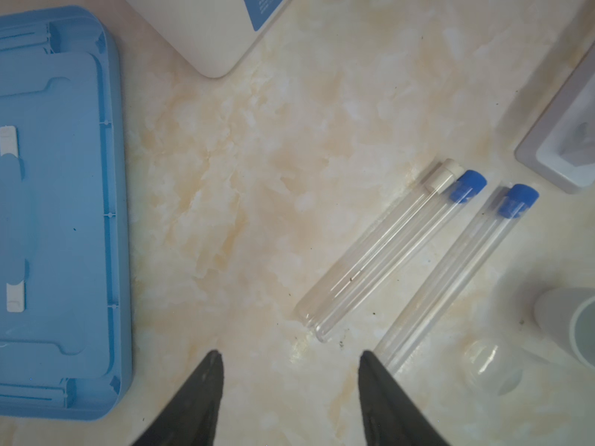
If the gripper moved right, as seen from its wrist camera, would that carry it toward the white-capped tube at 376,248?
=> yes
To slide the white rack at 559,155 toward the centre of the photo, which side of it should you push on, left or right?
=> right
